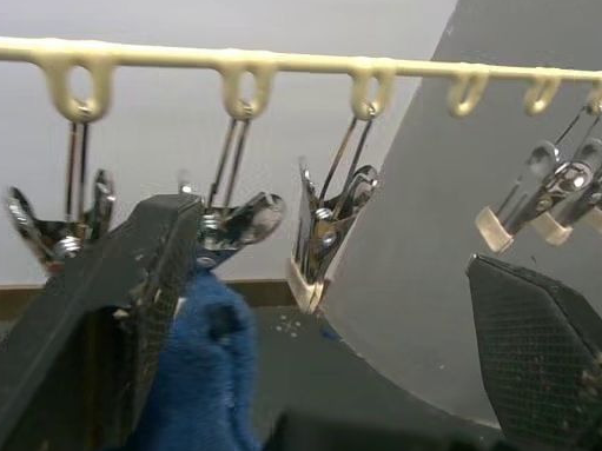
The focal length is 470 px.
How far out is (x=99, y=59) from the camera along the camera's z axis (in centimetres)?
11.6

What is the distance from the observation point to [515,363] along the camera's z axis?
0.08 m

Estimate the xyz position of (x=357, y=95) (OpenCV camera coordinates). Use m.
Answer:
(0.022, -0.051, 0.182)

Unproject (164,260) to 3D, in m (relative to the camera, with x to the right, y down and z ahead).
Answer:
(-0.022, 0.006, 0.073)

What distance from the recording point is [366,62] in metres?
0.17

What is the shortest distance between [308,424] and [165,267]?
37mm

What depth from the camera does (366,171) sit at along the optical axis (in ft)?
0.58

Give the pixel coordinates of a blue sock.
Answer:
(206, 391)

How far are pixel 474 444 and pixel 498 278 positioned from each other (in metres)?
0.05

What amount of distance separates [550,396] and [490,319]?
0.02 meters

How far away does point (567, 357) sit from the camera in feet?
0.24

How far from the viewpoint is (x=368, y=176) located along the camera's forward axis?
0.573 ft

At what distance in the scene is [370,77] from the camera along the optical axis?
0.17 metres

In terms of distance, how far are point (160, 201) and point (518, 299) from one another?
0.241 feet

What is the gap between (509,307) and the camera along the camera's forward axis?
8.9cm
